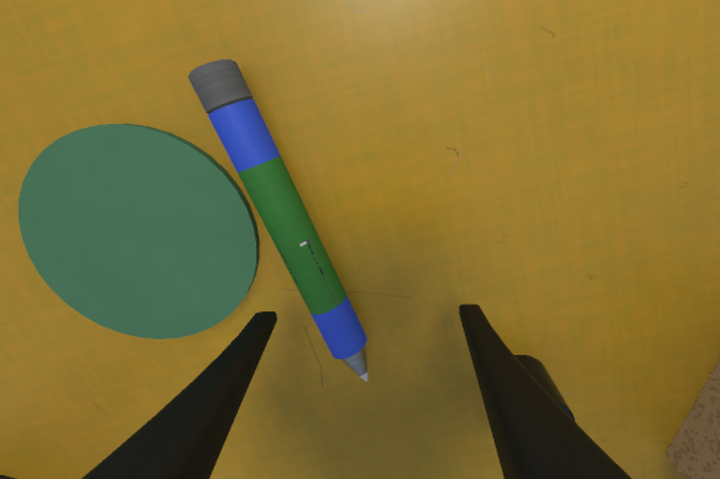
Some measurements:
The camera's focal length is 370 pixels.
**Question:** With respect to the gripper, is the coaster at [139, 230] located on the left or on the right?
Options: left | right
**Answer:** left

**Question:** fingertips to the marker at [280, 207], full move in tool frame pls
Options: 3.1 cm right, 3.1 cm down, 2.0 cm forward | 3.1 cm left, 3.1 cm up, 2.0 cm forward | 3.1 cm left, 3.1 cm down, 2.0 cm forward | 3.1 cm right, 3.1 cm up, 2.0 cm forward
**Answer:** 3.1 cm left, 3.1 cm up, 2.0 cm forward

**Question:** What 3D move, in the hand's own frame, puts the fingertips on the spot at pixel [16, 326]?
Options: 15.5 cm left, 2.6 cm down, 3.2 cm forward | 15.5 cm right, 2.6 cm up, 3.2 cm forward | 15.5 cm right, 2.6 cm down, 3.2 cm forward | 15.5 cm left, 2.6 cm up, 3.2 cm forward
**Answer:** 15.5 cm left, 2.6 cm down, 3.2 cm forward

